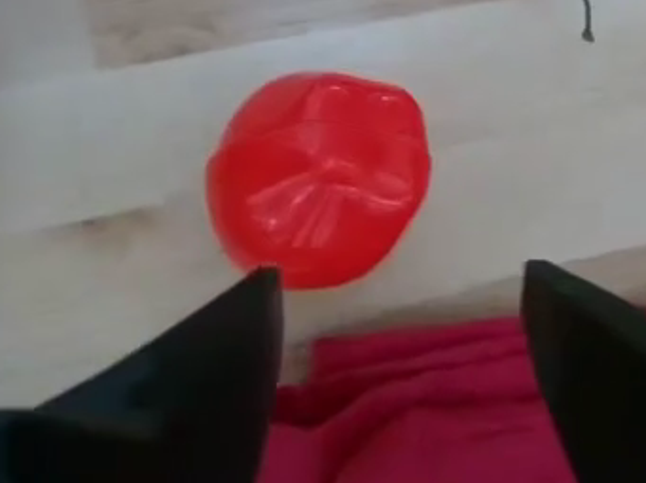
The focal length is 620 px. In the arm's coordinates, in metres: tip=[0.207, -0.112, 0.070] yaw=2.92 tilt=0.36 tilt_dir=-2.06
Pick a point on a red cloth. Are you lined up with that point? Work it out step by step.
Red cloth: pixel (410, 434)
Going straight down, the gripper lands at: (371, 263)
Offset right in the image: about 0.015 m
Offset up in the image: about -0.055 m
Image right, in the arm's axes = (cos(yaw), sin(yaw)) = (cos(2.92), sin(2.92)) = (-0.976, 0.220)
Image up, in the arm's axes = (-sin(yaw), cos(yaw)) = (-0.220, -0.976)
Move = offset right * image right + offset up * image up = 0.015 * (-0.976, 0.220) + (-0.055) * (-0.220, -0.976) = (-0.003, 0.057) m
New position = tip + move = (0.207, -0.112) + (-0.003, 0.057) = (0.204, -0.055) m
Length of the move = sqrt((-0.003)^2 + 0.057^2) = 0.057 m
Lined up (within 0.02 m)? 0.057 >= 0.02, so no
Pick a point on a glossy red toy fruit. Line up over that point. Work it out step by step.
Glossy red toy fruit: pixel (319, 167)
Going straight down, the gripper lands at: (371, 263)
Offset right in the image: about -0.013 m
Offset up in the image: about 0.023 m
Image right, in the arm's axes = (cos(yaw), sin(yaw)) = (cos(2.92), sin(2.92)) = (-0.976, 0.220)
Image up, in the arm's axes = (-sin(yaw), cos(yaw)) = (-0.220, -0.976)
Move = offset right * image right + offset up * image up = -0.013 * (-0.976, 0.220) + 0.023 * (-0.220, -0.976) = (0.008, -0.025) m
New position = tip + move = (0.207, -0.112) + (0.008, -0.025) = (0.215, -0.137) m
Length of the move = sqrt(0.008^2 + (-0.025)^2) = 0.026 m
Lined up to begin with (within 0.02 m)? 0.026 >= 0.02, so no
